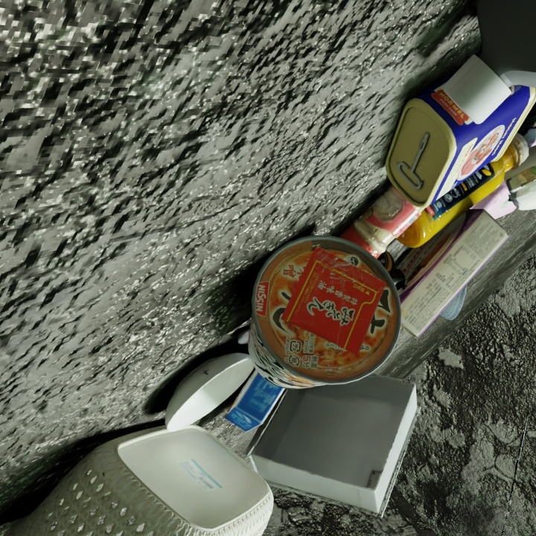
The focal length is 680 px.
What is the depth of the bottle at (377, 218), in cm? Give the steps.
Endpoints: (406, 198), (359, 246)
Physical span ≈ 6.1 cm
Span in the image = sqrt((406 - 359)^2 + (246 - 198)^2) = 67 px
Distance from the camera = focal length * physical span / span in the image = 680 * 6.1 / 67 = 61.9 cm
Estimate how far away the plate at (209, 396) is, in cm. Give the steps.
Endpoints: (165, 421), (249, 355)
Physical span ≈ 10.3 cm
Span in the image = sqrt((249 - 165)^2 + (421 - 355)^2) = 107 px
Distance from the camera = focal length * physical span / span in the image = 680 * 10.3 / 107 = 65.5 cm
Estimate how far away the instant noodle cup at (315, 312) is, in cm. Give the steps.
Endpoints: (251, 312), (400, 312)
Physical span ≈ 13.0 cm
Span in the image = 400 - 251 = 149 px
Distance from the camera = focal length * physical span / span in the image = 680 * 13.0 / 149 = 59.3 cm
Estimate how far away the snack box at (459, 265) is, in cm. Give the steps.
Endpoints: (495, 220), (400, 324)
Physical span ≈ 15.4 cm
Span in the image = sqrt((495 - 400)^2 + (324 - 220)^2) = 141 px
Distance from the camera = focal length * physical span / span in the image = 680 * 15.4 / 141 = 74.3 cm
